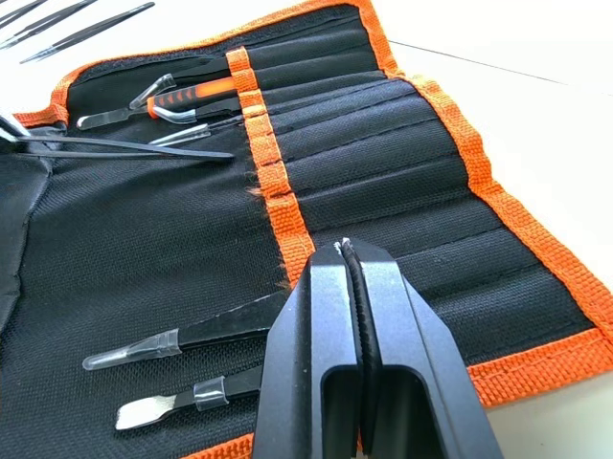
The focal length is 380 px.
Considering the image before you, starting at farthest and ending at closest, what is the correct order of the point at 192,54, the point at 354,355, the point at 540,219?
the point at 192,54 → the point at 540,219 → the point at 354,355

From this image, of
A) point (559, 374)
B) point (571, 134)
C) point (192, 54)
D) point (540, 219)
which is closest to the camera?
point (559, 374)

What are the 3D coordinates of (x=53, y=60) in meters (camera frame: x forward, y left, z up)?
(0.242, 0.165, 0.109)

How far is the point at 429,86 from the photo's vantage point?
156mm

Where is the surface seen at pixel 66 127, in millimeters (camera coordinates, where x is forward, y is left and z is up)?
(180, 116, 48)

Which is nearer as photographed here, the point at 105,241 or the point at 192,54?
the point at 105,241

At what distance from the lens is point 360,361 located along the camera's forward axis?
0.197 ft

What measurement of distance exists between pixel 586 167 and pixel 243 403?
0.133 m

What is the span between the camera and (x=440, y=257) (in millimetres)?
110

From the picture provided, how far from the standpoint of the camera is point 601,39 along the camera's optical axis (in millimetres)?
178

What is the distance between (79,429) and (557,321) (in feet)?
0.417

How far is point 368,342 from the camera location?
2.48 inches

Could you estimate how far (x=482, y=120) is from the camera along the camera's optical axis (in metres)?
0.149

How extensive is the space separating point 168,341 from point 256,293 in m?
0.028

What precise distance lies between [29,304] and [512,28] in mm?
250

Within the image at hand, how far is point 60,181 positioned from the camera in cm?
15.3

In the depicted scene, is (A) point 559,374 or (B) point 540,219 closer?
(A) point 559,374

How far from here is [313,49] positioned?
0.617 feet

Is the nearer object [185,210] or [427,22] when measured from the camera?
[185,210]

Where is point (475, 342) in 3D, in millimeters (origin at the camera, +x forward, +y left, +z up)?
(94, -43, -29)

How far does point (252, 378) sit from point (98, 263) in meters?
0.070

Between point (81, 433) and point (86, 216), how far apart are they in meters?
0.076

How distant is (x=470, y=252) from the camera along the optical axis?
0.110 m
